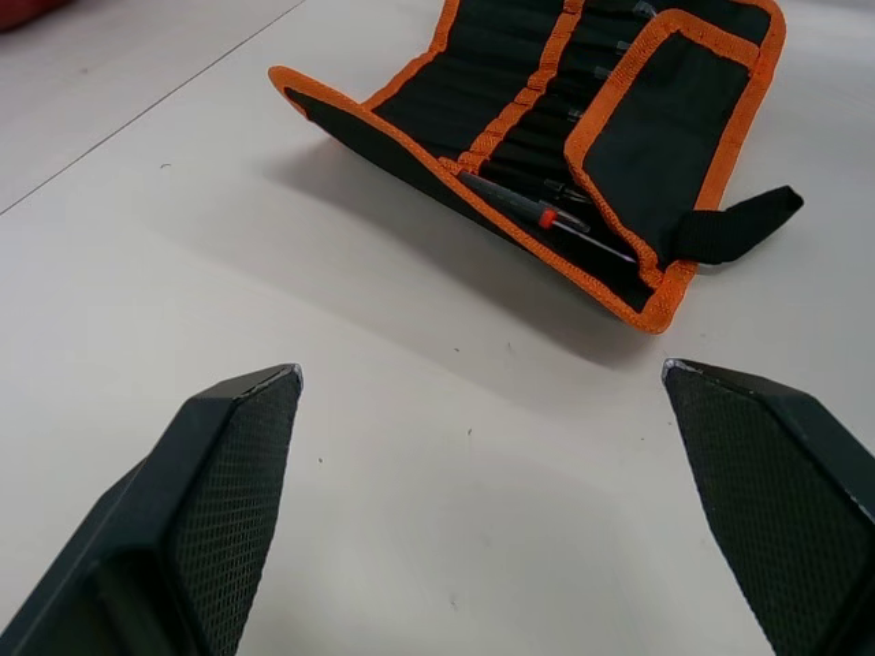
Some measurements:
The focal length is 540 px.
Operator: Turning the picture 90 degrees clockwise into portrait, which half would hold the tool roll, the bottom or top?
Robot: Bottom
Operator: In a list sorted by decreasing x-coordinate, would an object exactly at the image centre come after or before the tool roll?
Robot: After
